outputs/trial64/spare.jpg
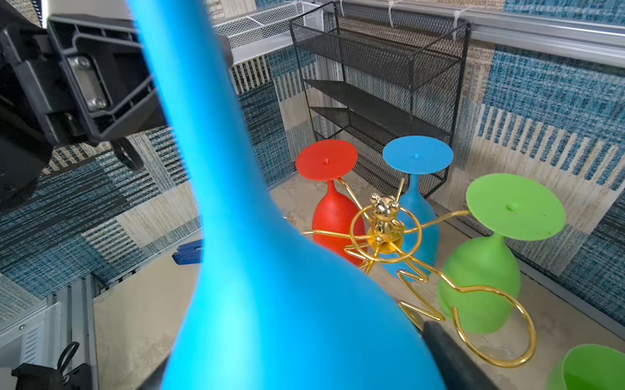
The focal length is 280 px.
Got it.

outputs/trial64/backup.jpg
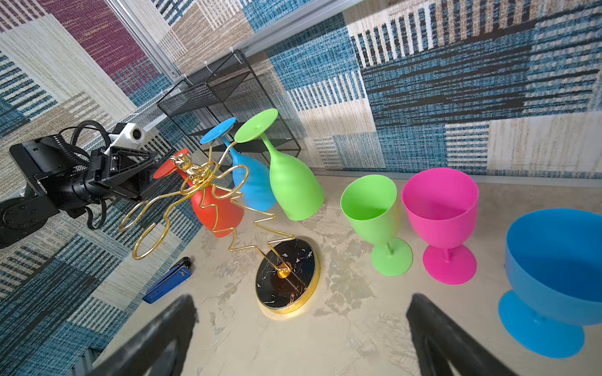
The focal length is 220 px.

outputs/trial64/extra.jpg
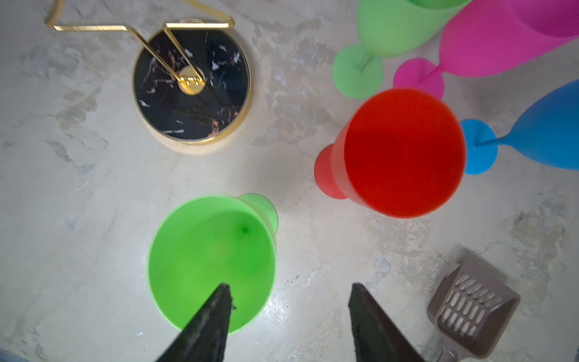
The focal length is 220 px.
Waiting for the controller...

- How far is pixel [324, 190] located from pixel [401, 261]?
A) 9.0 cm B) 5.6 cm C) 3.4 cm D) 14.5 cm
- D
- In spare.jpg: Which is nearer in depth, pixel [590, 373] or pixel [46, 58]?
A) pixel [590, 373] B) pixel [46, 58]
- B
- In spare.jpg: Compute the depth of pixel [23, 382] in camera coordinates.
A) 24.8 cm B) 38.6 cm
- B
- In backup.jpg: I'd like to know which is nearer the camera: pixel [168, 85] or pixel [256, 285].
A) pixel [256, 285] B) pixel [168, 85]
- A
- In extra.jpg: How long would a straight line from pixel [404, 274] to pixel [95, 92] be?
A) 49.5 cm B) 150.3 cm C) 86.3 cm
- A
